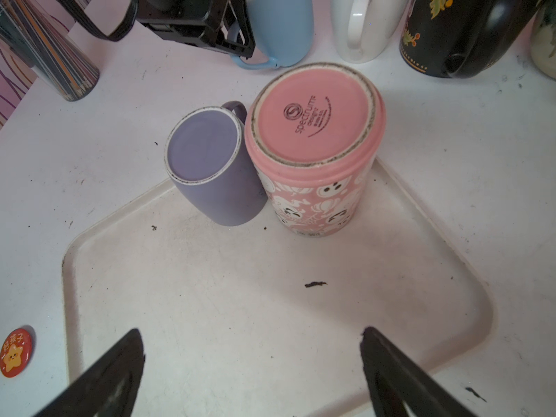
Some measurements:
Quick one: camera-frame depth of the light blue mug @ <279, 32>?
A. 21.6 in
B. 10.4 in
B
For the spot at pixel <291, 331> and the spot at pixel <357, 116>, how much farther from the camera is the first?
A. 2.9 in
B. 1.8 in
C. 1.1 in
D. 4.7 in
A
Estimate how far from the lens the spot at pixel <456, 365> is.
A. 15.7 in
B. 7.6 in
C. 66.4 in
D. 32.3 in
B
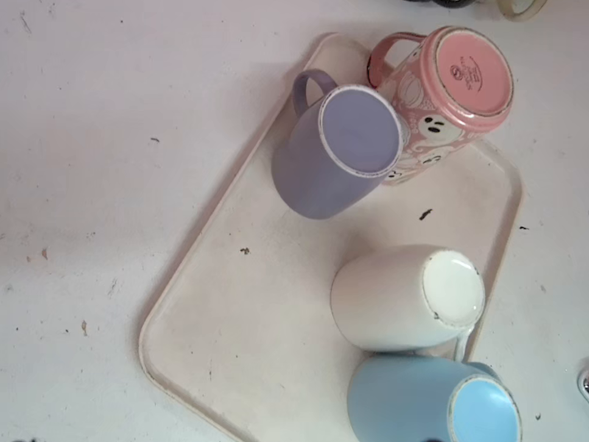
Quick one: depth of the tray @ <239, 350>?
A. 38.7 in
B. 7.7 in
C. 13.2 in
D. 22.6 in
C
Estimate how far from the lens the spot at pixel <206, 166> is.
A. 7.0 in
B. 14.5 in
B
